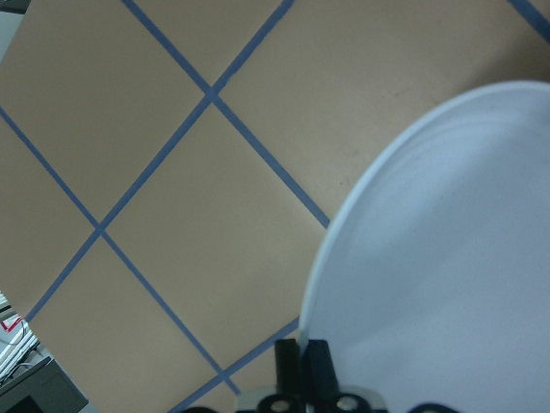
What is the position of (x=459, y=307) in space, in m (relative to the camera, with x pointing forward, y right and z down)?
(0.214, 0.088, 0.048)

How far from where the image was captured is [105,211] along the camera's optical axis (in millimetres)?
558

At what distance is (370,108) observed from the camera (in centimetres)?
42.9

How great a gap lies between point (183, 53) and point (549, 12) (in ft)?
1.084

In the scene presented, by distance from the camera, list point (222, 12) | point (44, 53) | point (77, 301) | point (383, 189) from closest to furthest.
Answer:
point (383, 189)
point (222, 12)
point (44, 53)
point (77, 301)

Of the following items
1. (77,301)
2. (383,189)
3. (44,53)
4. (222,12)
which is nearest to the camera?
(383,189)

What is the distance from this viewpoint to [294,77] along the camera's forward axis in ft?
1.471

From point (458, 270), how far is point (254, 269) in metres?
0.313

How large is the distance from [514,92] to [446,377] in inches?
5.31

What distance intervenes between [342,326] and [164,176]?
36.2 cm

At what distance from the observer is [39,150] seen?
1.878 feet

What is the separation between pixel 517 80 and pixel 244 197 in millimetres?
279

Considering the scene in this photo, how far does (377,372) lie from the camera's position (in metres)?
0.209

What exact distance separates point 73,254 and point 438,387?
1.696 ft

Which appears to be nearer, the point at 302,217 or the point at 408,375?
the point at 408,375

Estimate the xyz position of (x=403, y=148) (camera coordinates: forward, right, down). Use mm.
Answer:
(189, 54, -24)

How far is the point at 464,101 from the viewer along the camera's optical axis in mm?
185

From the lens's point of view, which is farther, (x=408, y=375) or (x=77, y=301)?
(x=77, y=301)

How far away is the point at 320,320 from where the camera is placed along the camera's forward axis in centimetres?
18.6

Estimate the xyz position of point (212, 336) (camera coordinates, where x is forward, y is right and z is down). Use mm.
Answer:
(545, -77, 159)

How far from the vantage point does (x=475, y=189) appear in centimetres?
20.5

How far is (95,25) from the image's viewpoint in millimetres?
488
